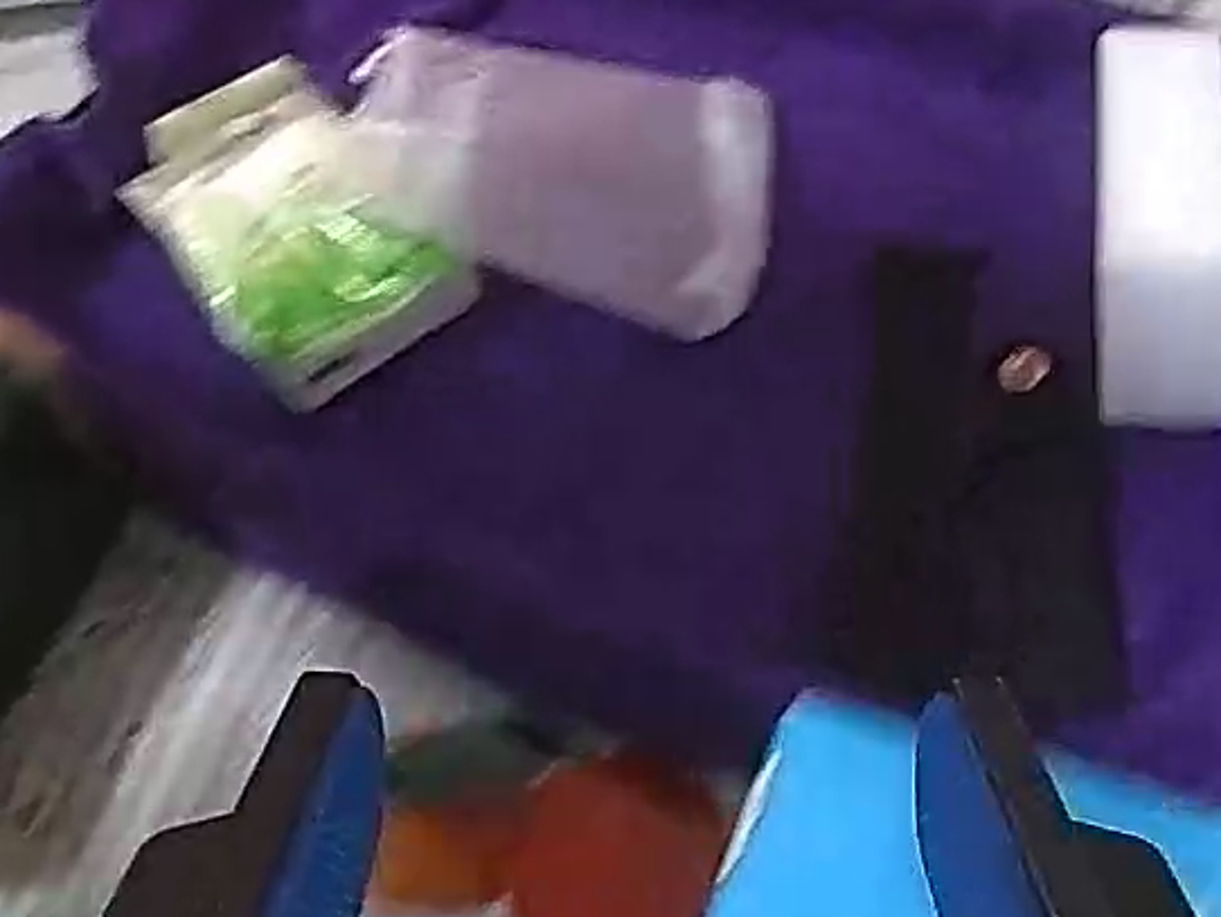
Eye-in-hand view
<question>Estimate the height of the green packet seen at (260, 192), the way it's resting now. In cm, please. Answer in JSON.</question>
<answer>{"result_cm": 3.9}</answer>
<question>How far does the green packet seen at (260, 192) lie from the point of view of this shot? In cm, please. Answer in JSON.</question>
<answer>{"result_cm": 32.9}</answer>
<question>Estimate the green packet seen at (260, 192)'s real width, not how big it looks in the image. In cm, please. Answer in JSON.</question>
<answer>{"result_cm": 5.1}</answer>
